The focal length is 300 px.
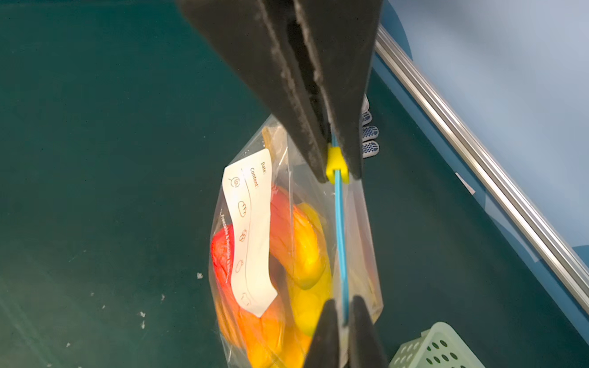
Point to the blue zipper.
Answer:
(340, 245)

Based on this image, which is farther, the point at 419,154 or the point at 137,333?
the point at 419,154

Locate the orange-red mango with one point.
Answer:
[298,245]

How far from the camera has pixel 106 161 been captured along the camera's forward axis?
42.4cm

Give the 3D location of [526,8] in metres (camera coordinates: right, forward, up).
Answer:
(0.327, 0.356, 0.230)

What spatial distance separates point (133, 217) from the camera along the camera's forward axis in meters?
0.398

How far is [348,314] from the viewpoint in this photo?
0.085 metres

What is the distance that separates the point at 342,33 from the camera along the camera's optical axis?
7.5 centimetres

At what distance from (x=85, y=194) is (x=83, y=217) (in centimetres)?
2.8

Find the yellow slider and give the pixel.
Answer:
(336, 167)

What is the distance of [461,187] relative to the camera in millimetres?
537

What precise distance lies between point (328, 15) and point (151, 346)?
0.362 m

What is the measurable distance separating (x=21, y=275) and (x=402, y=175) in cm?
49.9

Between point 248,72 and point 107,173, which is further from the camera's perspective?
point 107,173

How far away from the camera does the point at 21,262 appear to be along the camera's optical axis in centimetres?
35.7

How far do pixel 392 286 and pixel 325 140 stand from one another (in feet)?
1.189

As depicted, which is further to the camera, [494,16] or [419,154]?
[419,154]

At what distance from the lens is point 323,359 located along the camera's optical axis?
6.8 centimetres

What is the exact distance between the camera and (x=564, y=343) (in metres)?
0.429

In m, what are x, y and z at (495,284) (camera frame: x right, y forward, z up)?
(0.321, 0.452, -0.149)
